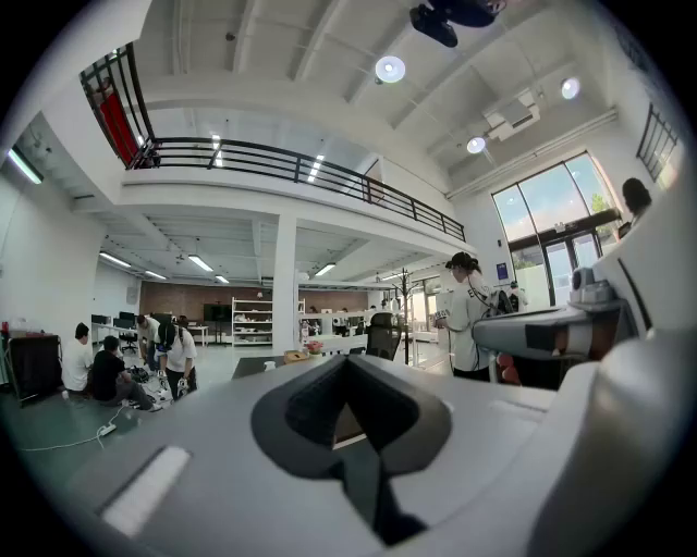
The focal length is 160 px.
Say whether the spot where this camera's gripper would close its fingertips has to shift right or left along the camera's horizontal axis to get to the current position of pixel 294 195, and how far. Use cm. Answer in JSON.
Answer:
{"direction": "left", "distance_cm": 63.0}

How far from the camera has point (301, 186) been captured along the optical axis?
1832 millimetres

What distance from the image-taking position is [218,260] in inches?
144.69

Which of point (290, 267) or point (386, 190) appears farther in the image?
point (386, 190)

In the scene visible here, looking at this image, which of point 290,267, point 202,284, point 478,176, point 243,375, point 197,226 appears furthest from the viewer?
point 202,284

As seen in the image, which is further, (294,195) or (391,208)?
(391,208)

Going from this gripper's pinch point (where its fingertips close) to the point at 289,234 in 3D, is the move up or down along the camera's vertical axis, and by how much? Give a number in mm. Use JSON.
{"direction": "up", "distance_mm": 544}

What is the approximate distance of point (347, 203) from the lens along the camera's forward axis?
2.11 m

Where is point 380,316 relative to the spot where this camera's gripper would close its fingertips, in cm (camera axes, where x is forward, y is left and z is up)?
(169.6, -37.6, -38.3)

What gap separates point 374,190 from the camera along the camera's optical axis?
286.8 centimetres

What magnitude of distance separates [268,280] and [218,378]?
3.25 metres

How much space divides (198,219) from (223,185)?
38.83 inches

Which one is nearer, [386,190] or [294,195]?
[294,195]

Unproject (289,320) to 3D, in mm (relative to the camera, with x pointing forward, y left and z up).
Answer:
(1626, 597, -446)

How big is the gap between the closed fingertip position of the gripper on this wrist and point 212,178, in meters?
2.24

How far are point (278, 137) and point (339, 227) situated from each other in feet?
12.24

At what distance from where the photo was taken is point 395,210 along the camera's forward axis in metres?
3.09

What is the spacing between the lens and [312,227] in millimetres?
2121

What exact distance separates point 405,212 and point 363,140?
196.2cm

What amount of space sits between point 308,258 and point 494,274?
511.2 cm

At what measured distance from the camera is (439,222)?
13.058 feet

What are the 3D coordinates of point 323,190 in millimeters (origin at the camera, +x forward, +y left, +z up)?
(1974, 293, 1128)

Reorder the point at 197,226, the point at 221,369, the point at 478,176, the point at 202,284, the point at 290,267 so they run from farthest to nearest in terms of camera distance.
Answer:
1. the point at 202,284
2. the point at 478,176
3. the point at 221,369
4. the point at 197,226
5. the point at 290,267

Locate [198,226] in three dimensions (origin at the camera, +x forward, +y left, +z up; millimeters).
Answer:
(2106, 2441, 842)

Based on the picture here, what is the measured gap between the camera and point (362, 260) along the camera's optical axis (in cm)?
437.7

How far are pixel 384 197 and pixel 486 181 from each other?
3678mm

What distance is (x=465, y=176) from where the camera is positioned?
4.26m
